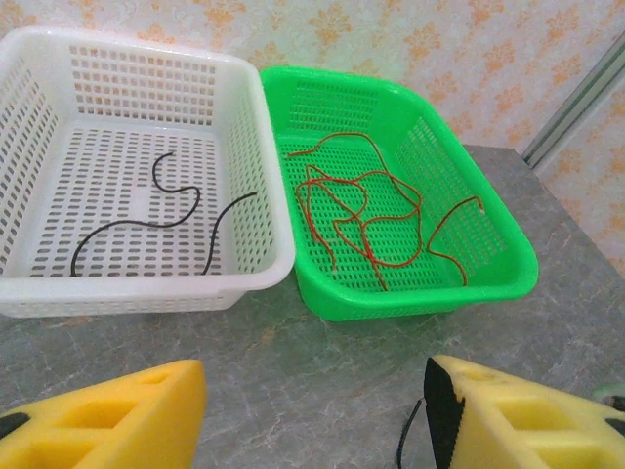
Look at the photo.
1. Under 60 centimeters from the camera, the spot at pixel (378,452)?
Yep
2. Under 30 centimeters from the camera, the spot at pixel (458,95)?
Nope
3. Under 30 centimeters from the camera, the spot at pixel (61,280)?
Yep
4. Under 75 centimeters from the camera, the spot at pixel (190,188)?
Yep
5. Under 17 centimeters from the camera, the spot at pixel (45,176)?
Nope
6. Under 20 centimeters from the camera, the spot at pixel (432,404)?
Yep
